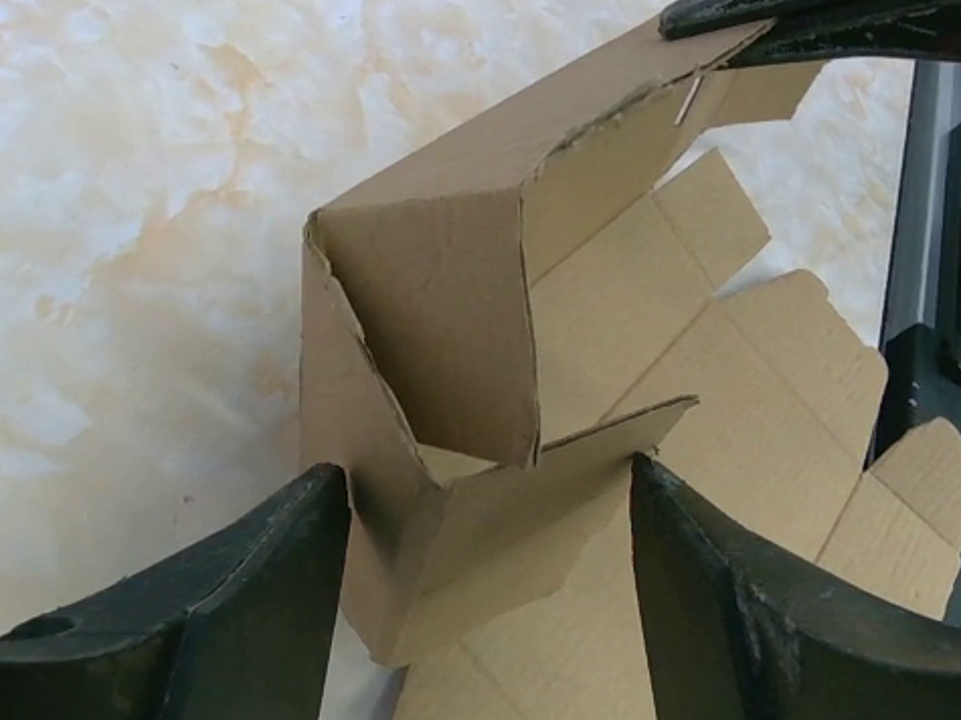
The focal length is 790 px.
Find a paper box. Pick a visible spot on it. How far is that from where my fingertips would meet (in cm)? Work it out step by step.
Where the fingertips would meet: pixel (484, 481), depth ≈ 14.9 cm
Paper box: pixel (498, 286), depth ≈ 10.9 cm
Forward = object depth − fingertip depth = 10.9 − 14.9 = -4.0 cm
Right of the fingertips ≈ 0.2 cm
Down from the fingertips ≈ -3.2 cm
Straight-line distance = √(forward² + right² + down²) = √((-4.0)² + 0.2² + (-3.2)²) = 5.1 cm
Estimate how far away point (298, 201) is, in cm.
25.1
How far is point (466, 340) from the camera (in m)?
0.12
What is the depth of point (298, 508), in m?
0.12
